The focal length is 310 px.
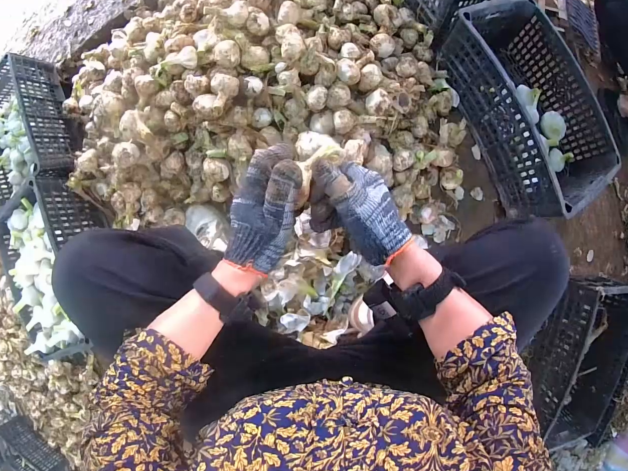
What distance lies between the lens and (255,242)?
0.969 feet

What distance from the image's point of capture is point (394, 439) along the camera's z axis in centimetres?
21.5

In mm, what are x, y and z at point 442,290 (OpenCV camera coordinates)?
(132, 55, 289)

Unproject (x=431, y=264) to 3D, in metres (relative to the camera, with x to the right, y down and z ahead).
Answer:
(0.118, 0.029, 0.292)

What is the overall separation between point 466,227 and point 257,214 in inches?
23.21

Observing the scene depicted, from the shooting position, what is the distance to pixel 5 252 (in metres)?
0.542

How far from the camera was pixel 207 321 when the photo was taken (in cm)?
28.2

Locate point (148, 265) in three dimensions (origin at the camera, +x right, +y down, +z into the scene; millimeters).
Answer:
(-194, 37, 325)

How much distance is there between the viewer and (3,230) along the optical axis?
0.530 metres

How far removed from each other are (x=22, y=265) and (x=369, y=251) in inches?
32.40

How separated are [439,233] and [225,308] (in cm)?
55.5

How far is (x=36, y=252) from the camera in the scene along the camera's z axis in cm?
50.9

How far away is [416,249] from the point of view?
292 mm

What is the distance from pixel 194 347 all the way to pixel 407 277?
22.0 centimetres

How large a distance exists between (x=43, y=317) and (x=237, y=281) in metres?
0.686

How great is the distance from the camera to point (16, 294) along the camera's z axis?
52.3 cm

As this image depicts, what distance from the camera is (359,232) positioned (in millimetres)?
290
